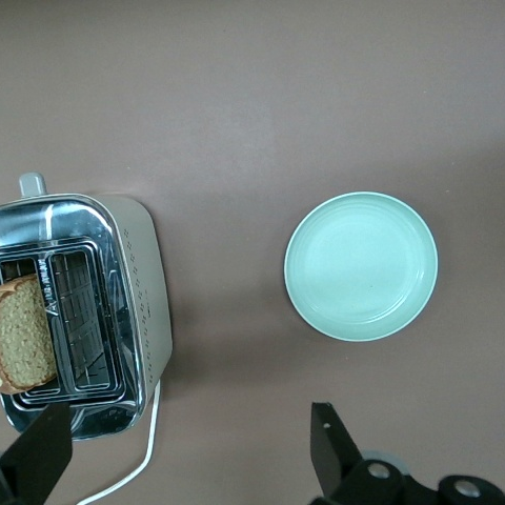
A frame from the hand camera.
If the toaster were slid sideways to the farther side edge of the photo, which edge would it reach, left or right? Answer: right
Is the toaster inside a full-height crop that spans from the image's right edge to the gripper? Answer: no
